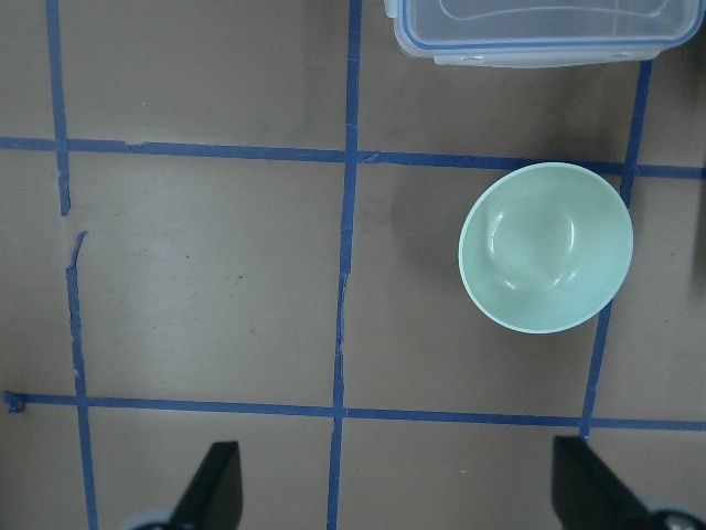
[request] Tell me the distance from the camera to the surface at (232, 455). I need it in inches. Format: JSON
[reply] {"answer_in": 5}
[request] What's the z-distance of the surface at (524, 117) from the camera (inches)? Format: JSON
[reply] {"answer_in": 17}
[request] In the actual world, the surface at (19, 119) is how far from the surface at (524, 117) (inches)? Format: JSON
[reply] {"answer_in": 17}
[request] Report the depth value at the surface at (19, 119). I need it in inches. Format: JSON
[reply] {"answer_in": 17}
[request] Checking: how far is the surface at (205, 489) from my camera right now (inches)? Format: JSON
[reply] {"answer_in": 5}
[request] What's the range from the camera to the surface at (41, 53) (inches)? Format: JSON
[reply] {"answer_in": 17}
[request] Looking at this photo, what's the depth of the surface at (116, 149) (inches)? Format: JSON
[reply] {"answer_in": 17}
